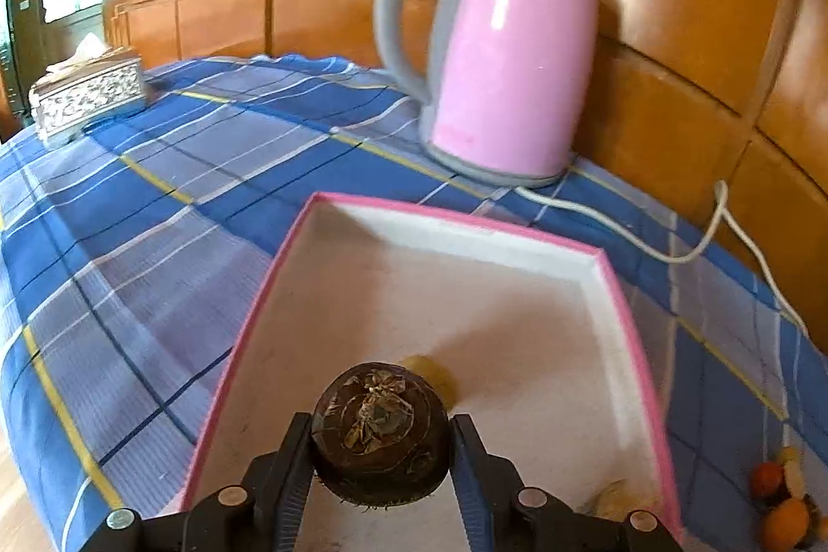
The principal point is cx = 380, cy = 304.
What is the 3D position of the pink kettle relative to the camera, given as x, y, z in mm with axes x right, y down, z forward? [99, -204, 229]
